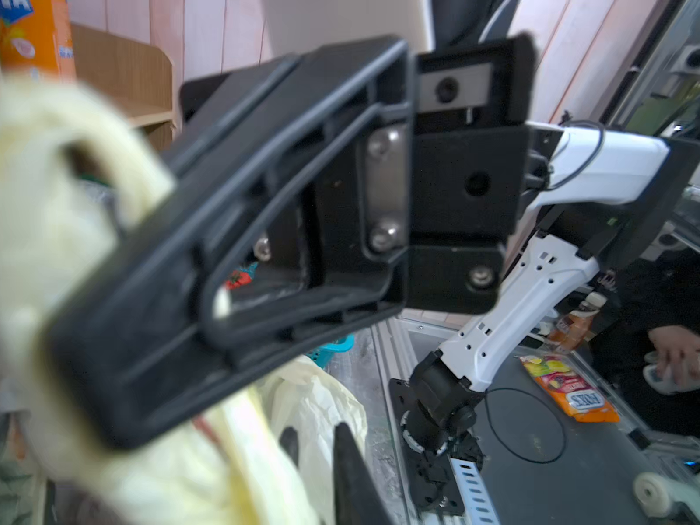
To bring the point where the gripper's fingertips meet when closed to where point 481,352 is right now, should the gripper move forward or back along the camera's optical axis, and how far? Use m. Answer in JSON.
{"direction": "forward", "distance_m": 0.302}

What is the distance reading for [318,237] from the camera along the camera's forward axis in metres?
0.079

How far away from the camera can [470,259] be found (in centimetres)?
8.6

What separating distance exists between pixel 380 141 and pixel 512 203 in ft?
0.130

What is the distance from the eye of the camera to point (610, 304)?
77.9 cm

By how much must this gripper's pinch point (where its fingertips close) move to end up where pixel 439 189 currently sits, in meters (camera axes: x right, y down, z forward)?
(0.037, -0.073, -0.005)

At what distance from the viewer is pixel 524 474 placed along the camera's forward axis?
491 millimetres

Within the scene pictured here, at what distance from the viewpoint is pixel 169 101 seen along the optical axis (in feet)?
1.471

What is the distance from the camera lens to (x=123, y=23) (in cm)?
46.6

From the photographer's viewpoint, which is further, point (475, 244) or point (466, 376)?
point (466, 376)

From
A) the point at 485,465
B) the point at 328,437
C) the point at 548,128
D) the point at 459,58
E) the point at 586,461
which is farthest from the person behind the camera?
the point at 586,461

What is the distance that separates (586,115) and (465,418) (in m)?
0.567

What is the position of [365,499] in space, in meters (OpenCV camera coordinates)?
(0.003, 0.048, 0.063)

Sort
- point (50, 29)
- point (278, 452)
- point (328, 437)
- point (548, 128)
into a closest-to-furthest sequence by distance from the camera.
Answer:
1. point (278, 452)
2. point (328, 437)
3. point (548, 128)
4. point (50, 29)

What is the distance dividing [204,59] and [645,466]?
1.047 meters

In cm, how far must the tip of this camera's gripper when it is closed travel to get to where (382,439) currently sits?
42.4

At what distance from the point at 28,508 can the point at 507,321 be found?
461 mm

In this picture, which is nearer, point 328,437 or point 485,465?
point 328,437

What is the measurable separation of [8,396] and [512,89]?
24.1 cm

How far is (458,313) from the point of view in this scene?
0.305ft

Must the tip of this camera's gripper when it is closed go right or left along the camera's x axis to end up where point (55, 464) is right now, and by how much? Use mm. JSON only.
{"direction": "left", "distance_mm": 181}

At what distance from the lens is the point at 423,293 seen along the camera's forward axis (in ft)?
0.304

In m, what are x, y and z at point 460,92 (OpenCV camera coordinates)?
(0.029, -0.042, 0.084)

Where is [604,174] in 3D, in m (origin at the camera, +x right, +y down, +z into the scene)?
(0.221, -0.072, 0.291)

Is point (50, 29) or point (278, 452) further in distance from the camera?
point (50, 29)

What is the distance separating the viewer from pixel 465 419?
41.6 centimetres

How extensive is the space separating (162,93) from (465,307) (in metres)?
0.552
